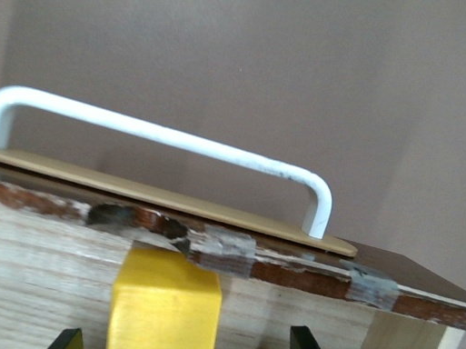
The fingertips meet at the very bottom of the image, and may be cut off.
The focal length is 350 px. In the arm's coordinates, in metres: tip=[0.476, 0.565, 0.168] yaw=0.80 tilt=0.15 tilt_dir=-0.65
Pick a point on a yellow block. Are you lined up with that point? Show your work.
Yellow block: at (163, 318)
Where the gripper would land: (187, 333)
Offset right in the picture ≈ -0.010 m
Offset up in the picture ≈ 0.011 m
Picture right, in the arm's axes = (cos(yaw), sin(yaw)) = (cos(0.80), sin(0.80)) = (0.697, 0.717)
Picture up, in the arm's axes = (-sin(yaw), cos(yaw)) = (-0.717, 0.697)
Move = offset right × picture right + offset up × picture up = -0.010 × (0.697, 0.717) + 0.011 × (-0.717, 0.697) = (-0.015, 0.000) m
New position = tip + move = (0.476, 0.565) + (-0.015, 0.000) = (0.461, 0.565) m
Distance to move = √((-0.015)² + 0.000²) = 0.015 m
Lined up (within 0.02 m)? 0.015 < 0.02, so yes
